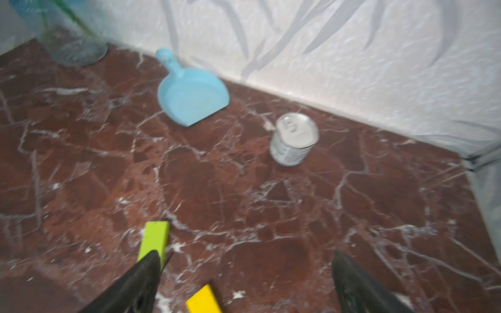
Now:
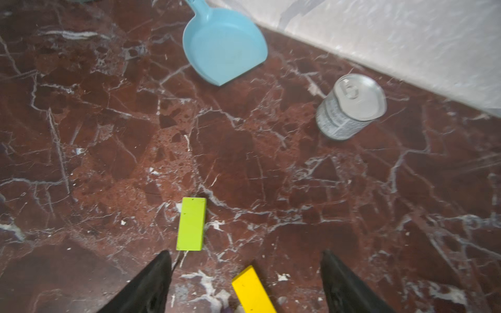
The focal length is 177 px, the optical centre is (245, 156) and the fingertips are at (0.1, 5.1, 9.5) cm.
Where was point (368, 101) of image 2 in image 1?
[305, 132]
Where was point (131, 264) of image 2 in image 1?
[90, 291]
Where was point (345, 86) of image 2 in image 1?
[285, 122]
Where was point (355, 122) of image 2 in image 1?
[294, 149]
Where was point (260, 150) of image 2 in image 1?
[221, 178]
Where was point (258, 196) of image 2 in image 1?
[218, 218]
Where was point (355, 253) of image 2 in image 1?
[306, 266]
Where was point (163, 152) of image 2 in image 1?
[133, 184]
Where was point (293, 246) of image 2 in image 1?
[249, 263]
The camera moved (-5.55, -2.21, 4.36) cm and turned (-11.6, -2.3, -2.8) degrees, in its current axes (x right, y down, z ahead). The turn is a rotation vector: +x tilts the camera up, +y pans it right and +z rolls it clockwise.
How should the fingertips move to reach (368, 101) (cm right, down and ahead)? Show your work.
In image 1: (305, 132)
Lens distortion: small
Corrected for the turn = (305, 132) rotated by (11.6, 2.3, 2.8) degrees = (318, 97)
Shift in x = 318 - 368 = -50 px
Pixels from centre = 318 - 245 = 73 px
Depth = (focal length × move right - pixels from centre × move ahead) / shift = (177 × (-5.55) - 73 × 4.36) / (-50) = (-982.35 - 318.28) / (-50) = -1300.63 / (-50) = 26.0 cm
Right of the camera ≈ 18.2 cm
Down from the camera ≈ -7.6 cm
Offset = (right, down, depth) - fingertips = (18.2, -7.6, 26.0) - (0.1, 5.1, 9.5) = (18.1, -12.7, 16.5) cm
Between the fingers? no
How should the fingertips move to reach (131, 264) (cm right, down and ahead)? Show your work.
In image 1: (90, 291)
Lens distortion: small
Corrected for the turn = (90, 291) rotated by (11.6, 2.3, 2.8) degrees = (114, 232)
Shift in y = 232 - 264 = -32 px
Pixels from centre = 232 - 156 = 76 px
Depth = (focal length × move down - pixels from centre × move ahead) / shift = (177 × (-2.21) - 76 × 4.36) / (-32) = (-391.17 - 331.36) / (-32) = -722.53 / (-32) = 22.6 cm
Right of the camera ≈ -14.6 cm
Down from the camera ≈ 13.0 cm
Offset = (right, down, depth) - fingertips = (-14.6, 13.0, 22.6) - (0.1, 5.1, 9.5) = (-14.7, 7.9, 13.1) cm
Between the fingers? no
